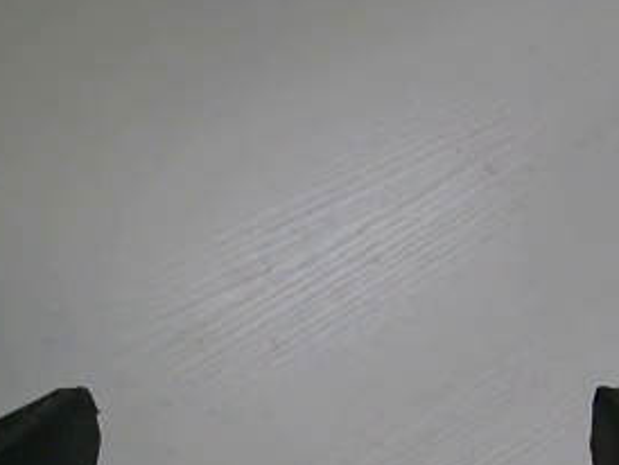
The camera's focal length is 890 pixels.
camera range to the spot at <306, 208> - 0.428 m
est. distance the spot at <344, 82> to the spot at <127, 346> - 0.170 m
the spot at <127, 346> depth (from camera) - 0.394 m
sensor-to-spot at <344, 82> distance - 0.453 m
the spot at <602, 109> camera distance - 0.473 m
